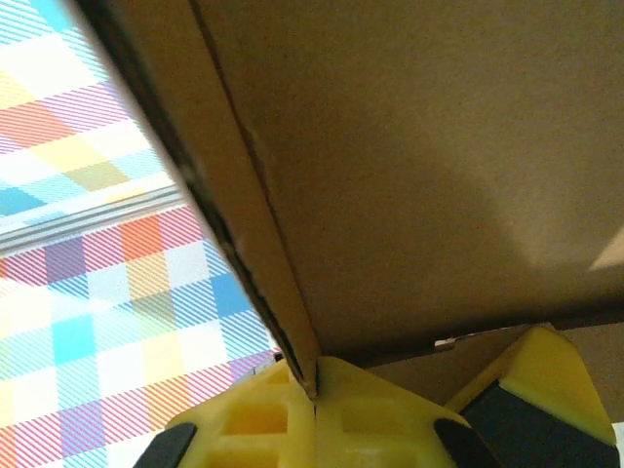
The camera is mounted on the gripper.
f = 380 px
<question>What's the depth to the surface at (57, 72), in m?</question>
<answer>Approximately 0.495 metres.</answer>
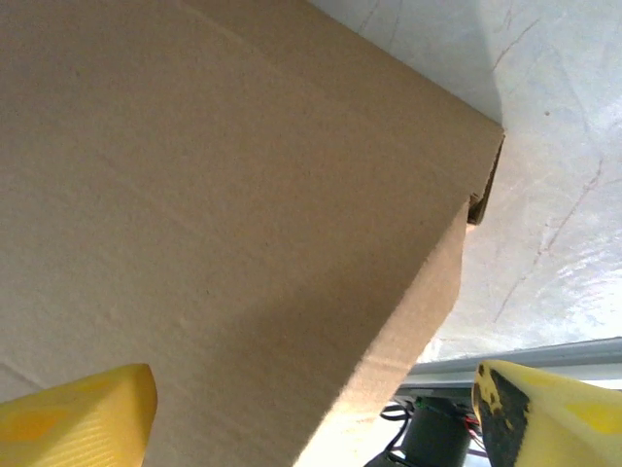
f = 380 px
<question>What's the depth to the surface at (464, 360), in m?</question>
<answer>Approximately 0.303 metres.</answer>
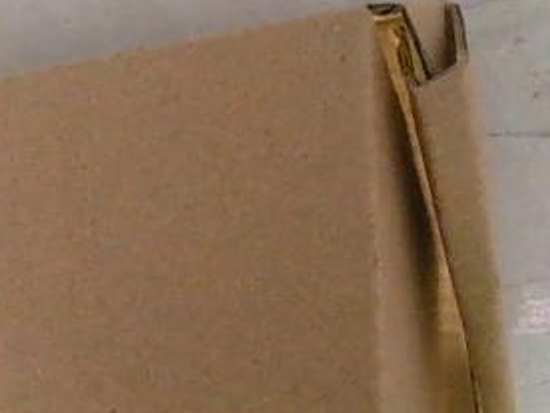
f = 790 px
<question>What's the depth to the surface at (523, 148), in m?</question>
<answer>Approximately 0.157 metres.</answer>
